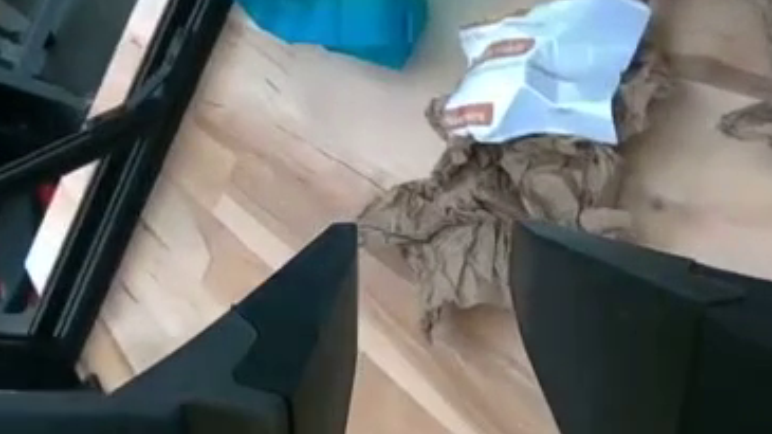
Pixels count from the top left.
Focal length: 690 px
Q: From the camera's perspective, should a hand pushing the white wrapper sideways toward the gripper start on its right or left side?
A: Right
Q: Does the left side of the frame lie nearer to the white wrapper than the right side does?
A: No
